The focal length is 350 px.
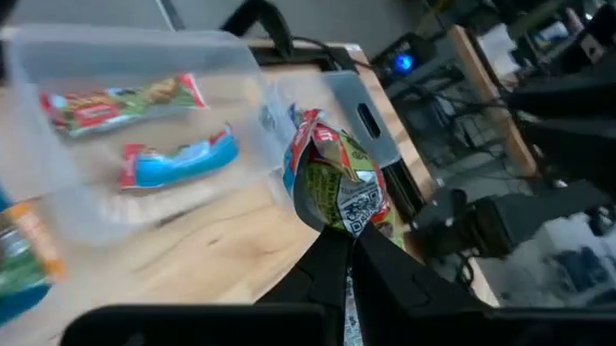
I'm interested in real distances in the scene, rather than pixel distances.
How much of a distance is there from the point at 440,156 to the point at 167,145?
8.254ft

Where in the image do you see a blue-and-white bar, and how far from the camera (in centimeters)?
(177, 159), 31.5 centimeters

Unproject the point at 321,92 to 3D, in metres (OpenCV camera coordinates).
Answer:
(0.022, -0.127, 0.561)

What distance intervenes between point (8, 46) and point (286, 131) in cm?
21.3

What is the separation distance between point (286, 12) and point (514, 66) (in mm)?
1392

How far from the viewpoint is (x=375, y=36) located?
3.15m

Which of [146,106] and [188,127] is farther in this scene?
[188,127]

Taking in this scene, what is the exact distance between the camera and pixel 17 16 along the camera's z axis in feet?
3.76

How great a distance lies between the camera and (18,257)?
177 millimetres

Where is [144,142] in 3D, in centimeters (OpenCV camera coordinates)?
(-14.9, -2.8, 32.6)

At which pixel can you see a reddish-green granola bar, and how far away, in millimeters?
[334, 183], 100 millimeters

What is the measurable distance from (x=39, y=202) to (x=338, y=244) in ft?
0.85

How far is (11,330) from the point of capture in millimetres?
217

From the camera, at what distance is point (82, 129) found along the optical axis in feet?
0.92

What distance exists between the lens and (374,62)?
2492mm

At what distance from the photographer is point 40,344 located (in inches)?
8.78

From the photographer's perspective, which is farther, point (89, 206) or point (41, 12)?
point (41, 12)

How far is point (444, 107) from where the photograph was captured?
276.5 cm
